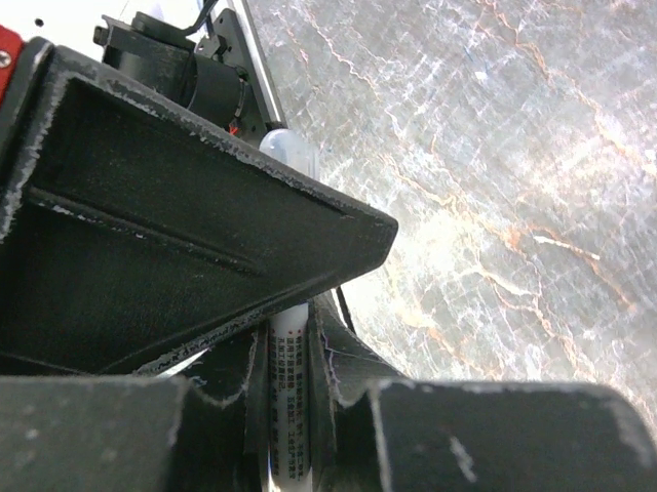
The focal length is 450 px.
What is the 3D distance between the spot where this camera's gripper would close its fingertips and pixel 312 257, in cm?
4.4

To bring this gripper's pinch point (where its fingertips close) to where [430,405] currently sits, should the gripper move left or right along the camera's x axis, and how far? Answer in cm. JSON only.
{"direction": "right", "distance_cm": 2.0}

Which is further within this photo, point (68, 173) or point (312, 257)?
point (312, 257)

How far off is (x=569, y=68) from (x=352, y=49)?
0.538ft

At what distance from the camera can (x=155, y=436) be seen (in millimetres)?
32

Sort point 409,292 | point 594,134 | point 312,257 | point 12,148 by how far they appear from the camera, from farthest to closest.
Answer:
point 409,292
point 594,134
point 312,257
point 12,148

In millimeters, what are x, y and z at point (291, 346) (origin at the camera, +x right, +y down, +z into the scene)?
(-9, 25, 109)

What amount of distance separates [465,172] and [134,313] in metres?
0.247

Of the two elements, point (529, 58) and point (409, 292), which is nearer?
point (529, 58)

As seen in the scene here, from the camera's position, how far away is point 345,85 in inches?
14.16

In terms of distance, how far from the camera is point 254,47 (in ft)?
1.440

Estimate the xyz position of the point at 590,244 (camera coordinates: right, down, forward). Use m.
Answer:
(0.139, -0.001, 0.245)

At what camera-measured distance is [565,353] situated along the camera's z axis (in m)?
0.251

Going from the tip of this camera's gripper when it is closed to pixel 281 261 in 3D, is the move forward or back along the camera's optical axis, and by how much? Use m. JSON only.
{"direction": "back", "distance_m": 0.044}

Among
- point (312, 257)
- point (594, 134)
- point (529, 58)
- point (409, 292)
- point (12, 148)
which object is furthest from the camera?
point (409, 292)

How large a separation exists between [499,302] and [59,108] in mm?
259

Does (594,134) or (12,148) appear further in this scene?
(594,134)

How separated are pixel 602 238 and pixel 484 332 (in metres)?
0.084

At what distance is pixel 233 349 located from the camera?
0.092 metres

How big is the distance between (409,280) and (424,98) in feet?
0.416

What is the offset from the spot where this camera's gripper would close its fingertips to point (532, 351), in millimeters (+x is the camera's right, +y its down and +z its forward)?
(129, 43, 114)

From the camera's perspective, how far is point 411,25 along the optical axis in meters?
0.321

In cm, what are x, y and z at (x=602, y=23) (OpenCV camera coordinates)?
(14.4, -11.8, 24.5)

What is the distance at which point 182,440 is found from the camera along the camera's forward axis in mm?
36

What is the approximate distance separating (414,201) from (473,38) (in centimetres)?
11.0

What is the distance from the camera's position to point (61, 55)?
0.069m

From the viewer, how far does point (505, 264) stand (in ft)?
0.899
